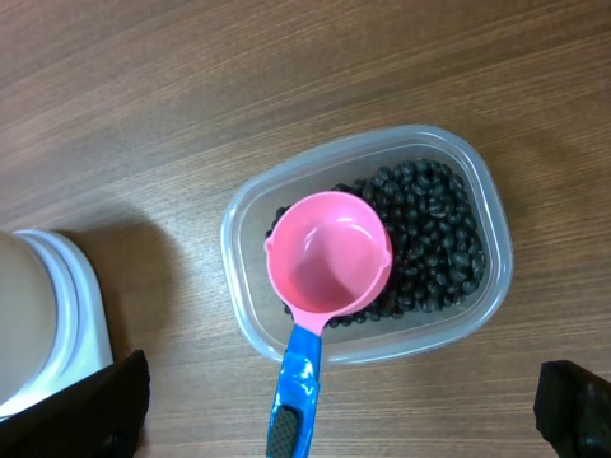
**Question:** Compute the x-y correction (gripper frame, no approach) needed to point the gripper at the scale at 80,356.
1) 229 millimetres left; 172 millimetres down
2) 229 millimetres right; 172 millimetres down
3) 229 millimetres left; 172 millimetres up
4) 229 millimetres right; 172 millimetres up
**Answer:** 1

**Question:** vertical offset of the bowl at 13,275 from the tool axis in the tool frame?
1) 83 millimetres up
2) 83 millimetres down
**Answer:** 2

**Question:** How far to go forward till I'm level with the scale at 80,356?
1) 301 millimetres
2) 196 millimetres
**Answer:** 2

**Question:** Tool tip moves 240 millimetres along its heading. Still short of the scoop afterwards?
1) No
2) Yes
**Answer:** 1

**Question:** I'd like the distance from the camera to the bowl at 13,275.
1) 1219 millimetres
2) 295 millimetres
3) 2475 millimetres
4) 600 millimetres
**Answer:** 2

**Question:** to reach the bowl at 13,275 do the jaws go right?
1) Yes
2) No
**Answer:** 2

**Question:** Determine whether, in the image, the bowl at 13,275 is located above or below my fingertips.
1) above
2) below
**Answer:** 1

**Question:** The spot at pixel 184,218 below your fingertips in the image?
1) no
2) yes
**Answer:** 1

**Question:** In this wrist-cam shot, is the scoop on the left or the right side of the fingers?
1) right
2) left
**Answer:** 2

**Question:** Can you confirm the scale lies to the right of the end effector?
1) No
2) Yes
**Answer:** 1

